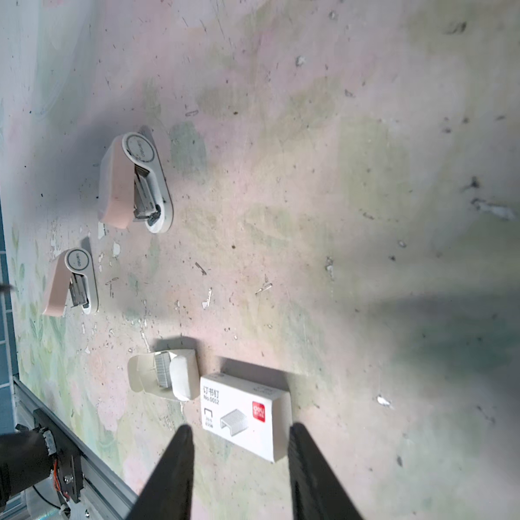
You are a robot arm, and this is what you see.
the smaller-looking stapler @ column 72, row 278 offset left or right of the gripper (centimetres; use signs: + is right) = -16.9
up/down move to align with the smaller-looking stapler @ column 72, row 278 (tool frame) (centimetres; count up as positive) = -5.6
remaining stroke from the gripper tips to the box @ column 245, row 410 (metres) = 0.045
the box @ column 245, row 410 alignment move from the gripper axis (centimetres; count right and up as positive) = 0.6, -4.3
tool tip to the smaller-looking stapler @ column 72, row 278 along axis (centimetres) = 21.0
